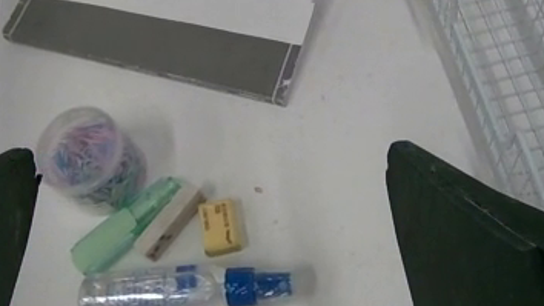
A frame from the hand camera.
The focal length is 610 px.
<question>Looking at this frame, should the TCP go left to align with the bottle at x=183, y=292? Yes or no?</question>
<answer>yes</answer>
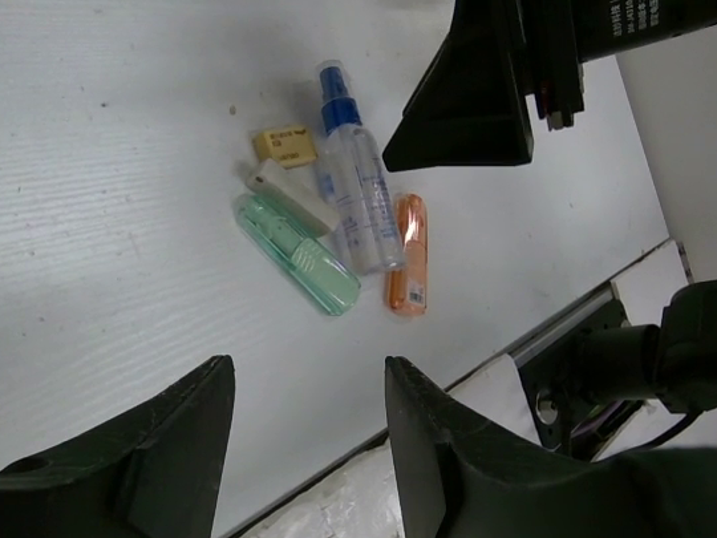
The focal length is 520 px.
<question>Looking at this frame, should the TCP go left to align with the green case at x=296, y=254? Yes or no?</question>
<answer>yes</answer>
